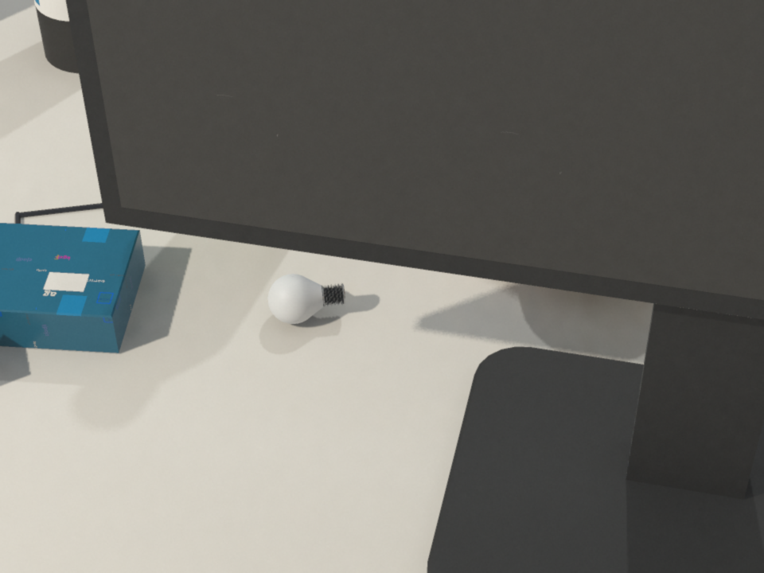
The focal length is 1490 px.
- is the camera less than 40 centimeters away from the hex key near [56, 211]
- No.
- Between the point at [404, 211] and the point at [76, 270], which is further from where the shot was taken? Use a full sentence.
- Depth comparison of the point at [76, 270] and the point at [404, 211]: the farther is the point at [76, 270].
- The point at [664, 407] and the bulb near [301, 298]: which is further from the camera? Use a full sentence.
- Between the point at [664, 407] and the bulb near [301, 298], the more distant from the lens is the bulb near [301, 298].
- Depth estimate for the point at [142, 111], please. Use a full sentence.
- The estimated depth of the point at [142, 111] from the camera is 60.2 centimeters.
